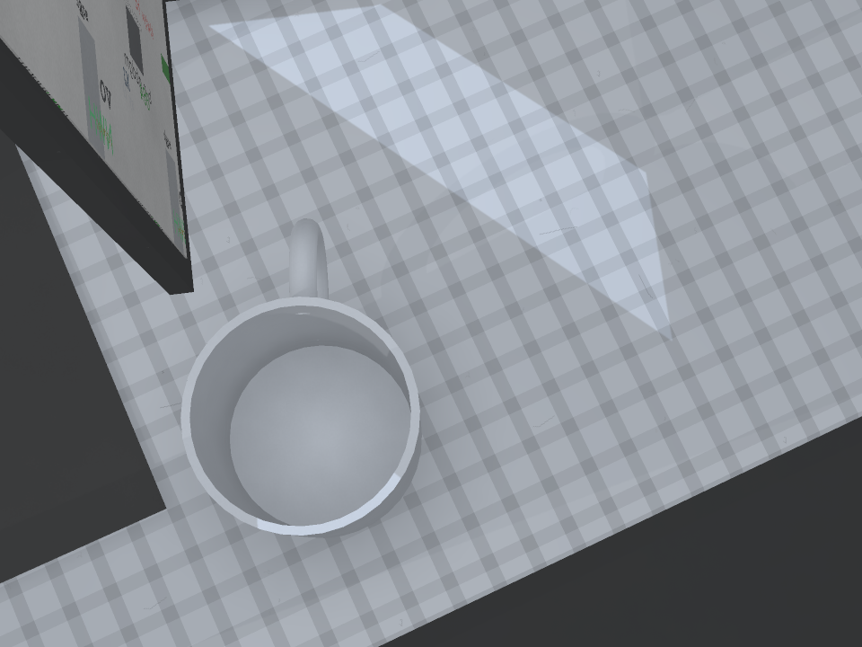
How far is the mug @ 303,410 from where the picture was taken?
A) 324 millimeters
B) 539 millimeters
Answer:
B
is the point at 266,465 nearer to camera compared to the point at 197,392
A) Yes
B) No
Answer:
B
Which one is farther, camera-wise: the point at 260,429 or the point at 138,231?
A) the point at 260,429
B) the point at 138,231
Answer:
A
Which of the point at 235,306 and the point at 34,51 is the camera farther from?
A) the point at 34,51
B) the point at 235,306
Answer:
B
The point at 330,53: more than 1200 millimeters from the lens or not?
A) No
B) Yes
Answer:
A
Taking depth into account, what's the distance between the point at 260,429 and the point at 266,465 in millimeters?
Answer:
15 millimeters
